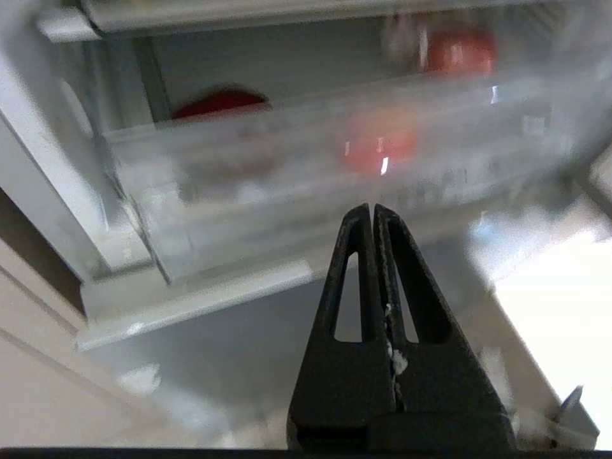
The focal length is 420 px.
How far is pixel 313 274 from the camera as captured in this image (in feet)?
1.395

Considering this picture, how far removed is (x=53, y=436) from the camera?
2.012ft

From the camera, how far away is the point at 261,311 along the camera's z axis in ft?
1.442

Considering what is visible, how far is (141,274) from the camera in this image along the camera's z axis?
0.408 m
